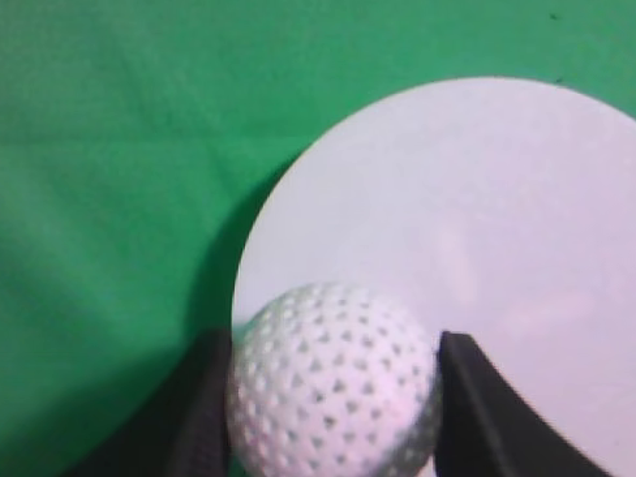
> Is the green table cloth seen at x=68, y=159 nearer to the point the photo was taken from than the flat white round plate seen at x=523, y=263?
no
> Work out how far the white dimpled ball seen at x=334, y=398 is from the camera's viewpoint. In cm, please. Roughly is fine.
10
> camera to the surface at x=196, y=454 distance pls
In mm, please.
84
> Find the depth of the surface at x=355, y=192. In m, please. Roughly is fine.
0.16
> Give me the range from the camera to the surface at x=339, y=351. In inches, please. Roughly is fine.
4
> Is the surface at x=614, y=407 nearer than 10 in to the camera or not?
yes
